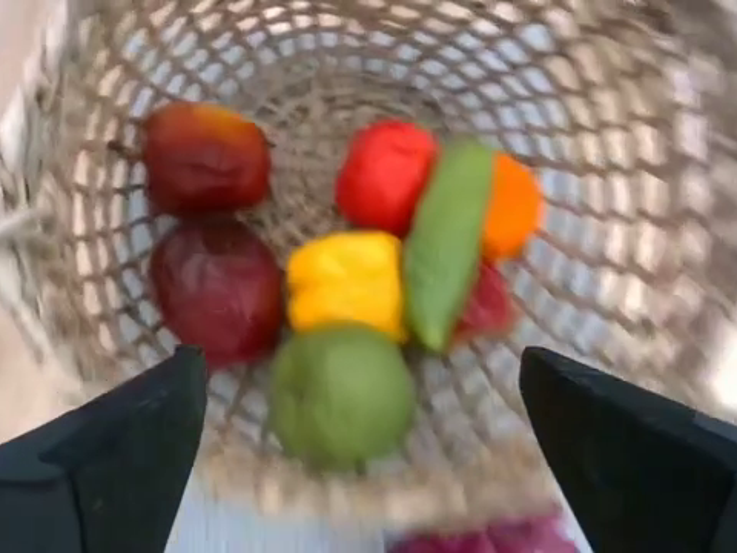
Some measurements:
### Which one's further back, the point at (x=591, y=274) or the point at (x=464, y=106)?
Looking at the point at (x=591, y=274) and the point at (x=464, y=106), the one further back is the point at (x=464, y=106).

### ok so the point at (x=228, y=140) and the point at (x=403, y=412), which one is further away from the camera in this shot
Comparing the point at (x=403, y=412) and the point at (x=228, y=140), the more distant object is the point at (x=228, y=140).

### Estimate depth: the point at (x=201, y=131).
Looking through the camera, the point at (x=201, y=131) is about 288 mm away.

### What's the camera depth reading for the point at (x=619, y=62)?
By my estimate, the point at (x=619, y=62) is 281 mm from the camera.

